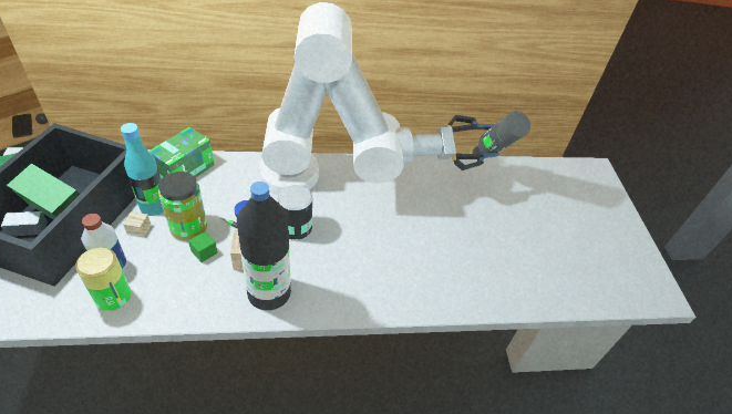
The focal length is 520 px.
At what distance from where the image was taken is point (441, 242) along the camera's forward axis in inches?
47.65

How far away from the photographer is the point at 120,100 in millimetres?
1476

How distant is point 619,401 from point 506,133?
119.7 centimetres

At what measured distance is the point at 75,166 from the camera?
126.9 centimetres

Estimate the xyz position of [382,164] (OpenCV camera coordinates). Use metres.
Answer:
(0.036, -0.092, 1.122)

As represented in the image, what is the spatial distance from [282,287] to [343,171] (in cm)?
41.7

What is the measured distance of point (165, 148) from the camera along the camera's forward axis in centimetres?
121.8

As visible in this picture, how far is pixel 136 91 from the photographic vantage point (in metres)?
1.457

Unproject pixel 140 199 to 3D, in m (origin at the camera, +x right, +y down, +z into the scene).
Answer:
(-0.490, -0.016, 1.156)

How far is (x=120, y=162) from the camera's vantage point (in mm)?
1133

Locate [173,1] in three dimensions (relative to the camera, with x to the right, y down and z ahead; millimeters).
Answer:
(-466, -498, 1271)

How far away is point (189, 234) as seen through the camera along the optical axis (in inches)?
44.78

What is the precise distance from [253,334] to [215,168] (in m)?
0.465

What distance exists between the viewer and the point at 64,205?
3.523 ft

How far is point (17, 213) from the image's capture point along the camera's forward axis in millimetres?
1114

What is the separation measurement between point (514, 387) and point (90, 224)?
1.419 meters

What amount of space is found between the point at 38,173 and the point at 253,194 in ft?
1.813
